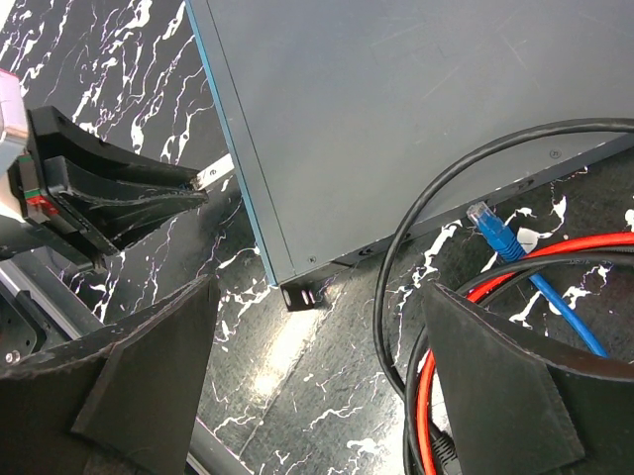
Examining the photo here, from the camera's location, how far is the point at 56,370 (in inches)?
2.53

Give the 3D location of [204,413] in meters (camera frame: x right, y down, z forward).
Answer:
(-0.097, 0.143, 0.322)

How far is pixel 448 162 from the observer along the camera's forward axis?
23.2 centimetres

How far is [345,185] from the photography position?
0.836 ft

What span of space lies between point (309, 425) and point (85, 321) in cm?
25.6

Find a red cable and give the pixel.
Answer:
(594, 244)

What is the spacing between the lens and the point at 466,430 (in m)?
0.104

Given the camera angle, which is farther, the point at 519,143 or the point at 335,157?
the point at 335,157

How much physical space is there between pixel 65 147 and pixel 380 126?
196mm

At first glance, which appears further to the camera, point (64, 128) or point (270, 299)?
point (270, 299)

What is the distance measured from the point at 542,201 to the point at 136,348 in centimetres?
25.2

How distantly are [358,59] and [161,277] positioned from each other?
0.824 ft

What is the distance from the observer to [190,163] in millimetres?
362

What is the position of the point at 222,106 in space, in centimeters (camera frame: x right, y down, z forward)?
(-7.7, -10.6, 30.2)

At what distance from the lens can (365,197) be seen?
0.816 feet

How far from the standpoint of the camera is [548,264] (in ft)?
0.711

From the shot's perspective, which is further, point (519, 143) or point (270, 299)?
point (270, 299)

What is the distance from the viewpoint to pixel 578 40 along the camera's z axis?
21.5 centimetres

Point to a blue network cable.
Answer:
[492,230]
